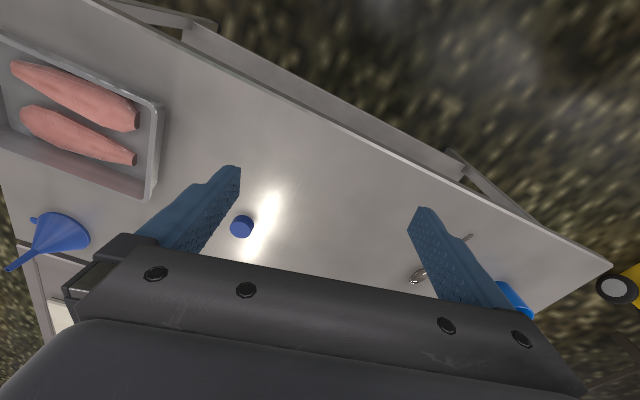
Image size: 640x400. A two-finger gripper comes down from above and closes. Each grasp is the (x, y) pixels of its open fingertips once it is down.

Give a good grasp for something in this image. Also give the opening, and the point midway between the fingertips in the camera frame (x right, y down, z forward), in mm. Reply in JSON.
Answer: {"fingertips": [[228, 217], [256, 230]], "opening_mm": 67, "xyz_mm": [-174, 55, 546]}

